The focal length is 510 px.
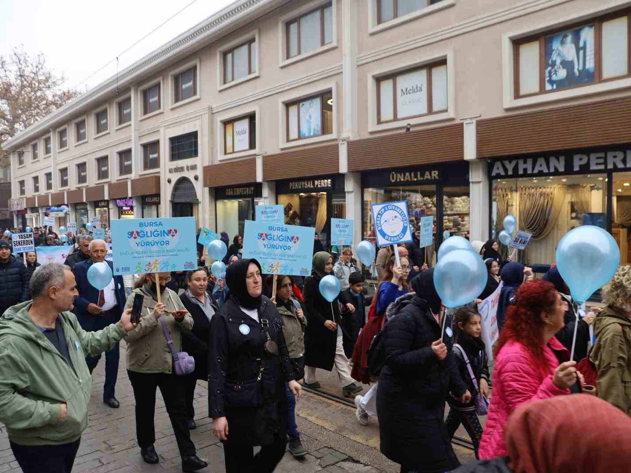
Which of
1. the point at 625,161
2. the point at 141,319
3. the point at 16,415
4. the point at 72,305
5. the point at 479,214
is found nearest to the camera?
the point at 16,415

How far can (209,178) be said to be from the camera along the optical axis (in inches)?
883

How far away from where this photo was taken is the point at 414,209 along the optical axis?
15363 mm

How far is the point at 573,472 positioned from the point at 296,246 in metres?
4.53

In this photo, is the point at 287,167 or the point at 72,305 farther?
the point at 287,167

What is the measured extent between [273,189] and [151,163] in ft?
34.4

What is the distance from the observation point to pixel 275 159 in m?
19.0

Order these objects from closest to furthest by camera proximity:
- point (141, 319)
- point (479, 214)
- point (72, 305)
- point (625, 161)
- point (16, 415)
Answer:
point (16, 415) < point (72, 305) < point (141, 319) < point (625, 161) < point (479, 214)

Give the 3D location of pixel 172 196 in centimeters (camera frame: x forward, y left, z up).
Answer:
(2547, 717, 200)

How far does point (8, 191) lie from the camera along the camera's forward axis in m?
64.8

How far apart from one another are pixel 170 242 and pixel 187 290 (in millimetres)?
563

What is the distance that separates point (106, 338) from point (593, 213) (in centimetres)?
1166

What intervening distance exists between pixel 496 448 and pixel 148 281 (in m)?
3.37

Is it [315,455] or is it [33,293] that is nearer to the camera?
[33,293]

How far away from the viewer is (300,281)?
358 inches

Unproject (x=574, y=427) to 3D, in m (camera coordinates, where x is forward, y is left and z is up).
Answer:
(1.25, -0.64, -0.47)

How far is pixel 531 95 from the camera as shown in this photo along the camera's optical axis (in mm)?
12301

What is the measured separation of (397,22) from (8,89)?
4287 cm

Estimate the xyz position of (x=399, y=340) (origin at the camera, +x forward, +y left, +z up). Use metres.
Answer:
(3.38, -0.56, -0.69)

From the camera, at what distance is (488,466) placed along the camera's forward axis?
150cm

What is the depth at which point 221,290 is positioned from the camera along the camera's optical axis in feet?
28.2

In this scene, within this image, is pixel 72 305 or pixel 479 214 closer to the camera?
pixel 72 305

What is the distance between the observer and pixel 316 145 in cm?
1755
